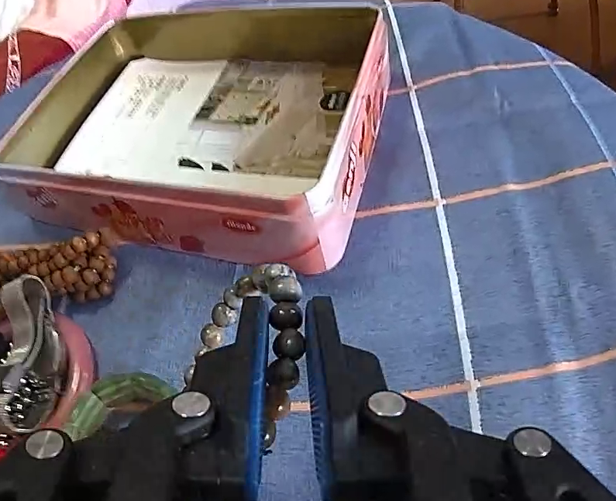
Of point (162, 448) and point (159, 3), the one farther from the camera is point (159, 3).
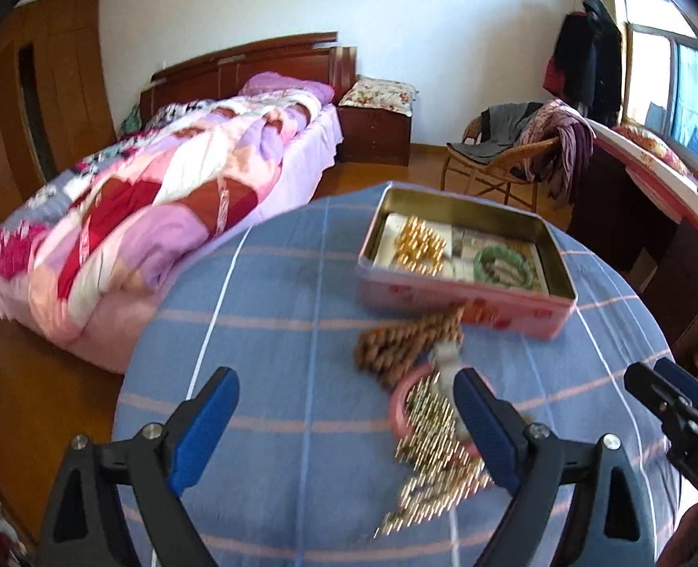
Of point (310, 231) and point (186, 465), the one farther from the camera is point (310, 231).
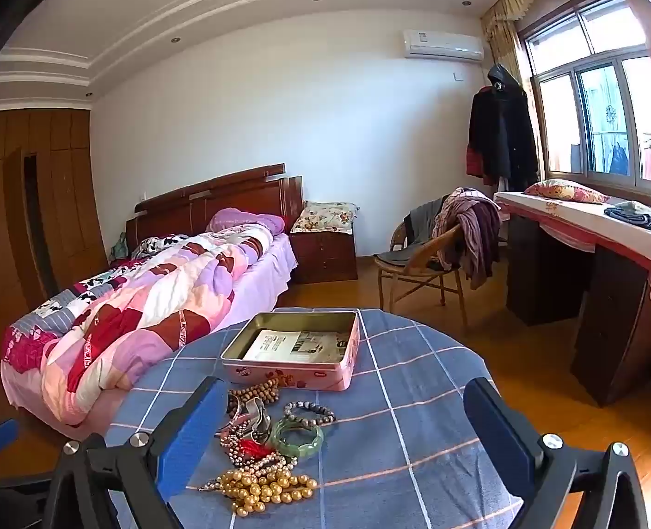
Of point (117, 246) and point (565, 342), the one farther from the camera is point (117, 246).
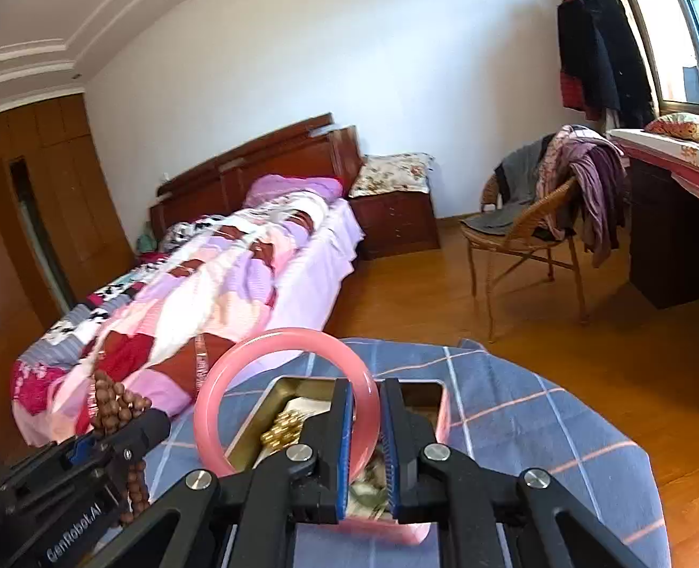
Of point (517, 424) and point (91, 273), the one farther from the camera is point (91, 273).
